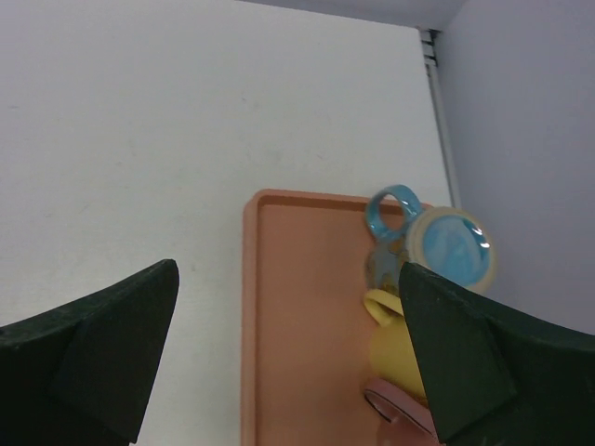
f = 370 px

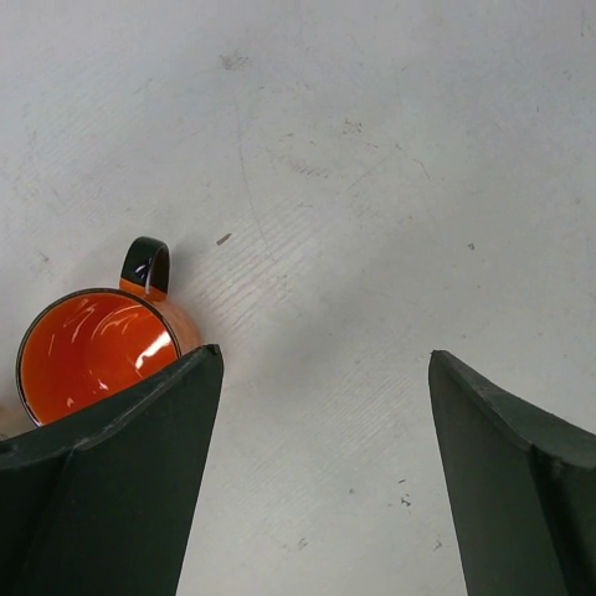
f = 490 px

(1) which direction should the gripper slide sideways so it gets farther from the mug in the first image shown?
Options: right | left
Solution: left
